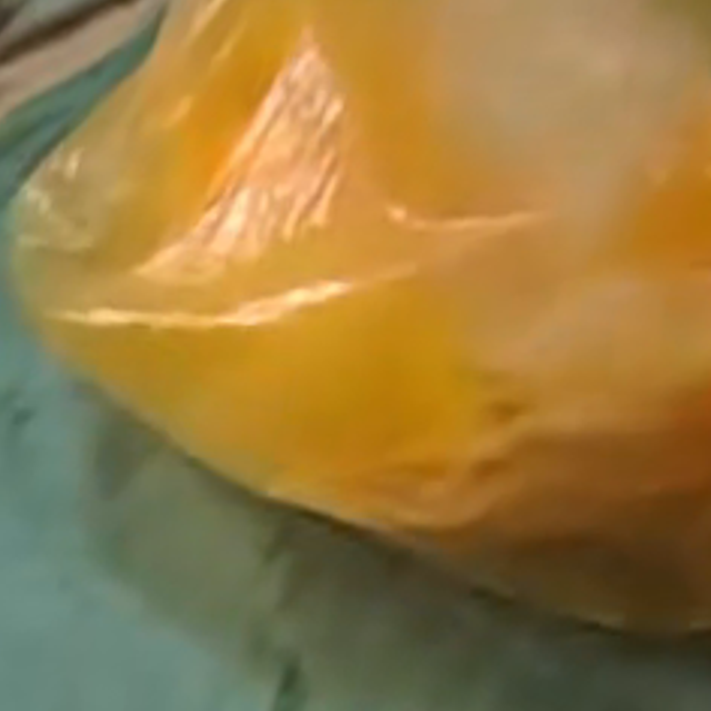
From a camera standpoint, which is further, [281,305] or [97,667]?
[97,667]

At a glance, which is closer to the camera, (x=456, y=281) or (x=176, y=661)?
(x=456, y=281)

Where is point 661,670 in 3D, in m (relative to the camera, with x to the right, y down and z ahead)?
(0.100, 0.103, 0.562)

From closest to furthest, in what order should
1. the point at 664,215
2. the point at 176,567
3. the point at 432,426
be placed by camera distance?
the point at 664,215 < the point at 432,426 < the point at 176,567

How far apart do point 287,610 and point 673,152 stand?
0.216m

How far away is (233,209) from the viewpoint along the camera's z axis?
0.562 meters

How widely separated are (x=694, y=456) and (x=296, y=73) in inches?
7.03

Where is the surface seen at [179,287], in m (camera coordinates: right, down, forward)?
(-0.058, -0.022, 0.565)

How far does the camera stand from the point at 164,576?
61.5cm

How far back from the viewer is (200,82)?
57.1 cm

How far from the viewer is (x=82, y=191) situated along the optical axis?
597 mm

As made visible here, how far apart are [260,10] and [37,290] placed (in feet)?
0.422

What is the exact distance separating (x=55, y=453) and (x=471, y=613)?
0.178 metres

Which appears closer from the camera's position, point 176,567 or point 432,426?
point 432,426

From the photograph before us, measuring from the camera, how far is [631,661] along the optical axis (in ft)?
1.856

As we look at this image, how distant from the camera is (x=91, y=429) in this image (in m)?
0.661

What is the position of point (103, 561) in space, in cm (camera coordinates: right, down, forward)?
(-9.0, 7.4, 62.1)

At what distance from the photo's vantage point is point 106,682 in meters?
0.582

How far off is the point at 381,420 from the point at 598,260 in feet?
0.308

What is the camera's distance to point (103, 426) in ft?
2.164

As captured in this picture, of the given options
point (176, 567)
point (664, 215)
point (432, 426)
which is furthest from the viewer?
point (176, 567)

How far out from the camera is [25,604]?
60.9 centimetres

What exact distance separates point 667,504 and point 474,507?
6.3 centimetres
